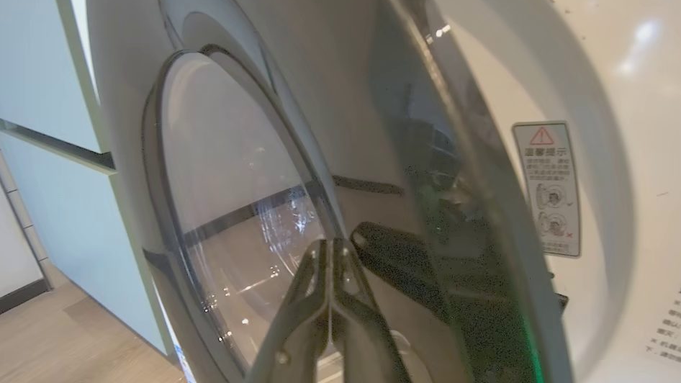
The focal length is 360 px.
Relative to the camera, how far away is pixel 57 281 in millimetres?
972

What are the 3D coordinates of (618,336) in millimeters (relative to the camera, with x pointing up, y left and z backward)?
(-83, -159, -196)

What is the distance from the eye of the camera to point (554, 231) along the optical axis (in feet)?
0.690

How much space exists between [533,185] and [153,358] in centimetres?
85.7

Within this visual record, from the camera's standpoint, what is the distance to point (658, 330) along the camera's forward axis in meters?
0.183

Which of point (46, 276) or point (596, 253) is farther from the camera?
point (46, 276)

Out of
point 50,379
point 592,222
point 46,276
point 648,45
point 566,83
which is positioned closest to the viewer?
point 648,45

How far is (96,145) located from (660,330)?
0.604 meters

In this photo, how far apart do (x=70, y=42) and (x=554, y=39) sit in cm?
50.3

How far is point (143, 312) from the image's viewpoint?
0.634 metres

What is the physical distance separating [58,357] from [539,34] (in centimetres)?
104.8

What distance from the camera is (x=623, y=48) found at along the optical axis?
0.148 metres

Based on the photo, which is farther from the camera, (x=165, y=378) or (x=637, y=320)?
(x=165, y=378)

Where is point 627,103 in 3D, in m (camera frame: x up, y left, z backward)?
(0.039, -0.127, -0.155)

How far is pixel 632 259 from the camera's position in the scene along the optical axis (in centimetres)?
17.9

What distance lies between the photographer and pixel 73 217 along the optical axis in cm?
65.0

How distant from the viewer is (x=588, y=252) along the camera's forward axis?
8.02 inches

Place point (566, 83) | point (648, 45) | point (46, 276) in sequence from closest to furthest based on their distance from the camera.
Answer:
point (648, 45) < point (566, 83) < point (46, 276)

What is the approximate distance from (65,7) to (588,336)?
594 millimetres

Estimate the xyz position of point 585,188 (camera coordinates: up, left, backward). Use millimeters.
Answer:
(2, -133, -192)

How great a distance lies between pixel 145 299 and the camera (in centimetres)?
59.9

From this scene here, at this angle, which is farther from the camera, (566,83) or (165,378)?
(165,378)

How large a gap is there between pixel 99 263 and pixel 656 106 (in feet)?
2.683
